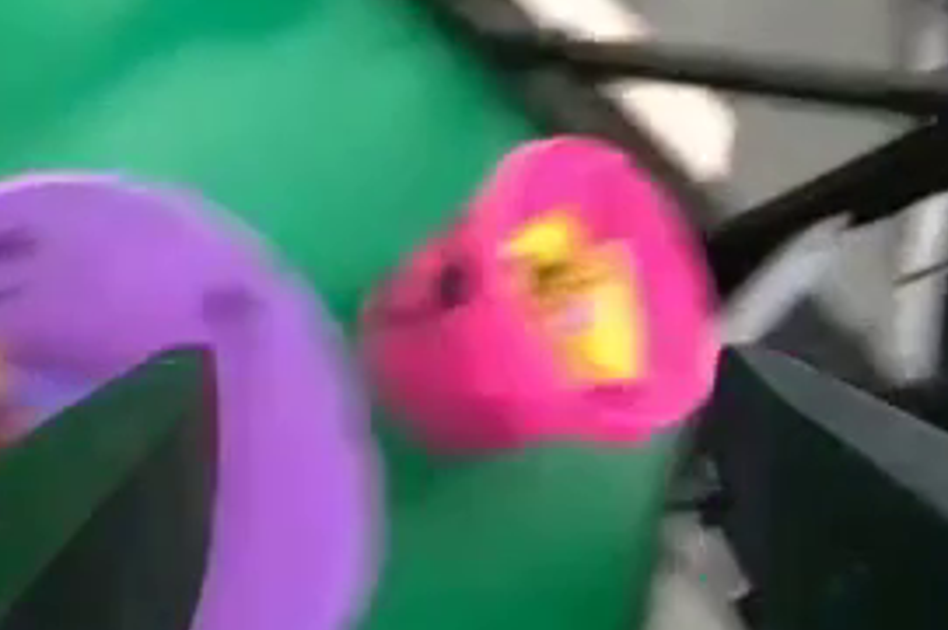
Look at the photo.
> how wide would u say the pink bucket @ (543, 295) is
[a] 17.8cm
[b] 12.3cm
a
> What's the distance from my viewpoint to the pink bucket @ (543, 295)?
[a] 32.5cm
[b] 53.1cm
b
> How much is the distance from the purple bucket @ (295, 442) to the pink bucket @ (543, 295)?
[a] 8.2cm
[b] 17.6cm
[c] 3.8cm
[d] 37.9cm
b
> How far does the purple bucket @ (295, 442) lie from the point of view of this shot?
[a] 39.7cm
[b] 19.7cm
a
